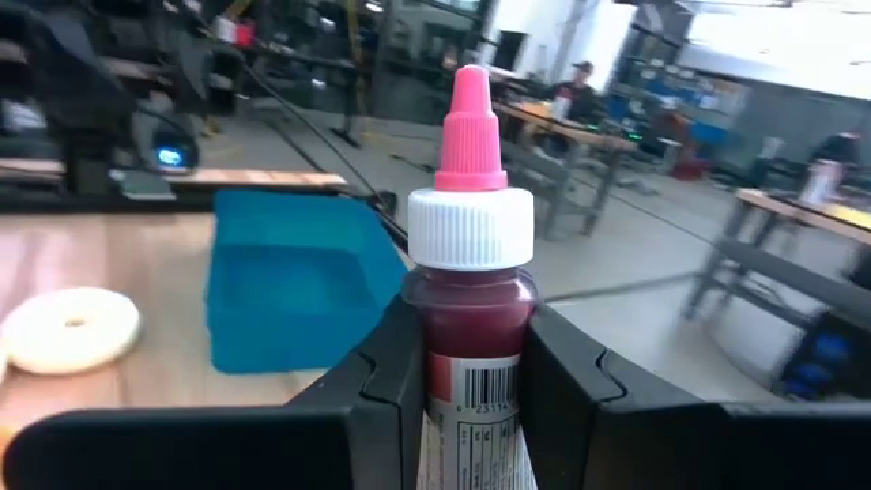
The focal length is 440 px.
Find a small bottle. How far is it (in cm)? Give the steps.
Location: (470, 287)
Endpoints: (407, 277), (531, 277)
Size in the image = 531 - 407 = 124 px
True size ~ 2.6 cm
Distance = focal length * true size / size in the image = 440 * 2.6 / 124 = 9.2 cm
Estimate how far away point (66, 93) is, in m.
0.308
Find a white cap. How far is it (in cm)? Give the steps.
Location: (470, 226)
Endpoints: (408, 229), (532, 229)
Size in the image = 532 - 408 = 124 px
True size ~ 2.5 cm
Distance = focal length * true size / size in the image = 440 * 2.5 / 124 = 8.9 cm
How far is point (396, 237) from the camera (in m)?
0.672
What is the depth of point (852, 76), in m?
4.350
